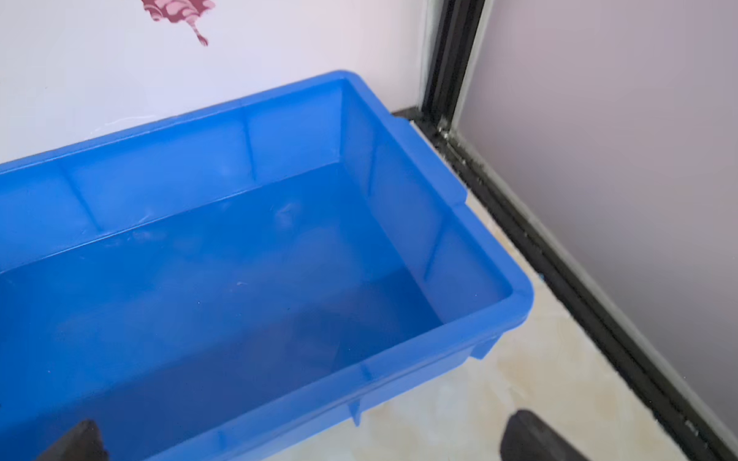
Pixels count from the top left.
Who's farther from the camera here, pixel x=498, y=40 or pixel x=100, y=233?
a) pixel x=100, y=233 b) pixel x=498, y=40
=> b
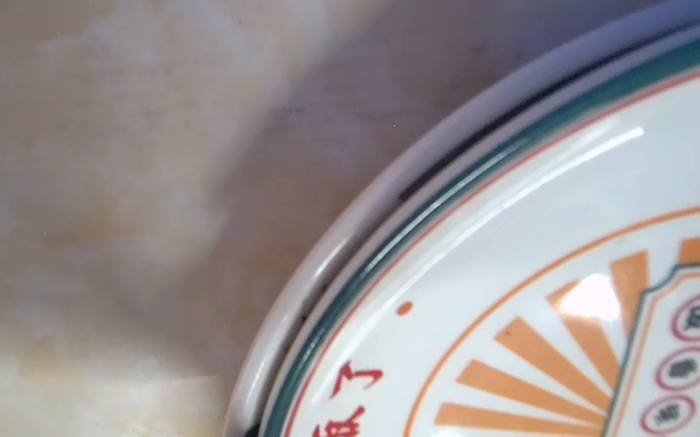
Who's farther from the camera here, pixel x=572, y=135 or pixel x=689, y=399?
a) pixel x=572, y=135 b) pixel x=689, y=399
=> b
